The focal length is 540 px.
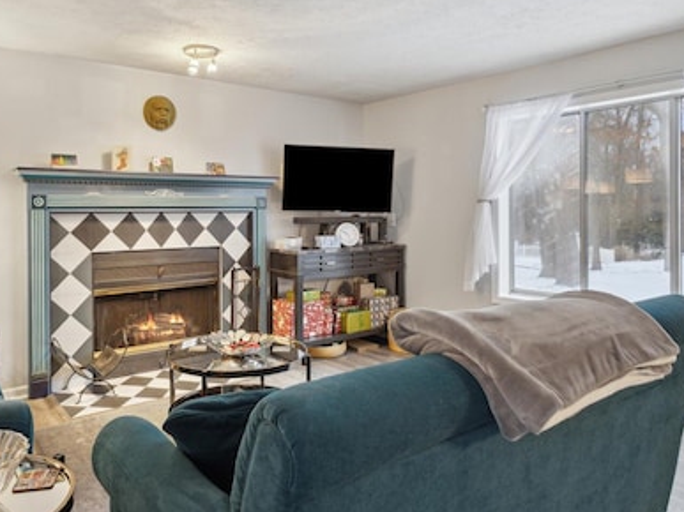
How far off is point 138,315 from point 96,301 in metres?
0.39

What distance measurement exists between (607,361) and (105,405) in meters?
3.15

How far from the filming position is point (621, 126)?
4.07 m

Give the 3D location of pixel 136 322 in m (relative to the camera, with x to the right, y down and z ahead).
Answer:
(-1.72, 0.55, 4.40)

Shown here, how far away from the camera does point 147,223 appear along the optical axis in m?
4.28

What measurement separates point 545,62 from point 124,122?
3343 mm

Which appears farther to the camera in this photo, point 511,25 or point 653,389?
point 511,25

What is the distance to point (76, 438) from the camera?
304cm

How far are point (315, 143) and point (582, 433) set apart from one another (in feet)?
13.8

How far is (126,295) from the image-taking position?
170 inches

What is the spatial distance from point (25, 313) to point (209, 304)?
5.01 feet

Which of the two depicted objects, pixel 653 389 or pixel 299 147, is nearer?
pixel 653 389

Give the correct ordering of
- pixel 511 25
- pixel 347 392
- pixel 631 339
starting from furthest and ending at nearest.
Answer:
1. pixel 511 25
2. pixel 631 339
3. pixel 347 392

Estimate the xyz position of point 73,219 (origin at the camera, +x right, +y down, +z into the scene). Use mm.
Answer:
(-2026, -272, 3875)

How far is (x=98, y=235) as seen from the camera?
13.2 ft

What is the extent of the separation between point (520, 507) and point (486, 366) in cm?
47

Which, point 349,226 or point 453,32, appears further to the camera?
point 349,226

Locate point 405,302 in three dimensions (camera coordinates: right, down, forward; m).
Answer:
(0.61, 0.45, 5.54)

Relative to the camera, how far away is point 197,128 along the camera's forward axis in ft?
14.9

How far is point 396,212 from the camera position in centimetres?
558

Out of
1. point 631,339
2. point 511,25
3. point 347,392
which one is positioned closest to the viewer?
point 347,392

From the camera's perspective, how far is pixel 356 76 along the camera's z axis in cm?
461

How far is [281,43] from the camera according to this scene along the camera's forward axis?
359 centimetres
